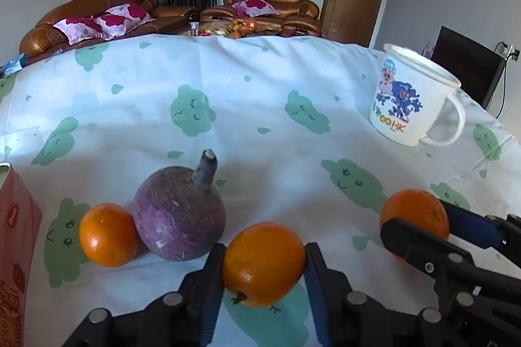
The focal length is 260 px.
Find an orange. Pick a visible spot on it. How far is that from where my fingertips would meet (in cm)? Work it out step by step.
Where the fingertips would meet: at (264, 252), depth ≈ 13.1 cm
Orange: at (263, 264), depth ≈ 9.7 cm
Forward = object depth − fingertip depth = 9.7 − 13.1 = -3.4 cm
Right of the fingertips ≈ -0.1 cm
Down from the fingertips ≈ -0.4 cm
Distance = √(forward² + right² + down²) = √((-3.4)² + (-0.1)² + (-0.4)²) = 3.4 cm
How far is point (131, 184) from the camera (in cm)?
16.9
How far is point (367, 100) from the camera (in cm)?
30.4
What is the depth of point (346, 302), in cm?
7.5
